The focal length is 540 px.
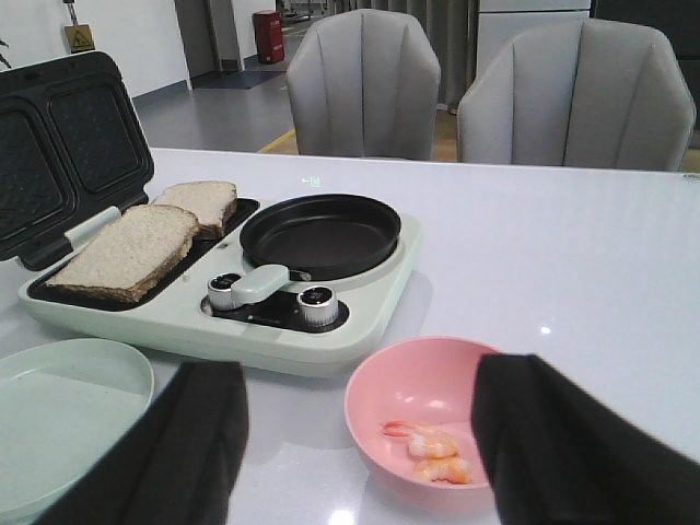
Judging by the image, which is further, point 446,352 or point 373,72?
point 373,72

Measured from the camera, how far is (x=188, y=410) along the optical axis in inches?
3.42

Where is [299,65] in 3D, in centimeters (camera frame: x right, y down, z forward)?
(-15.1, -58.0, 169.6)

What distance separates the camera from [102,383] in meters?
0.468

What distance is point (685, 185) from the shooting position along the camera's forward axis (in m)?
0.772

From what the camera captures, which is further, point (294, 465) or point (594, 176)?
point (594, 176)

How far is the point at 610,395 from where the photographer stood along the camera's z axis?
0.430 metres

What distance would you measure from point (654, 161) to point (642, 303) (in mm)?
710

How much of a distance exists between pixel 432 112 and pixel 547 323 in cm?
126.4

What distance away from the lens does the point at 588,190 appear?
775 millimetres

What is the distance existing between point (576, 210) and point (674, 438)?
0.390 m

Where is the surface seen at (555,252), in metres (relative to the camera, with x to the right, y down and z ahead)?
(0.243, 0.003, 0.632)

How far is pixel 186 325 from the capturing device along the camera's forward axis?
1.454 feet

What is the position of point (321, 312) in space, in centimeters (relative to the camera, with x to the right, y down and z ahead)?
(-2.1, 4.9, 42.3)

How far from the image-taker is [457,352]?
0.403 meters

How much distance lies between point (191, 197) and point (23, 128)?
0.596 feet

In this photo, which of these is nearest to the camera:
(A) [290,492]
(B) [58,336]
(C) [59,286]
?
(A) [290,492]

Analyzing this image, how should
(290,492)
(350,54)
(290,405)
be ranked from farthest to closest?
(350,54) → (290,405) → (290,492)

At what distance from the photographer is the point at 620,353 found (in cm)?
47.2

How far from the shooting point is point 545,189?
0.788m

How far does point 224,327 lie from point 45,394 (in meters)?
0.172

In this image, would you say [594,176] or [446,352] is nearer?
[446,352]

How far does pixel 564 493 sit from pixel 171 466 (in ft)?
0.173
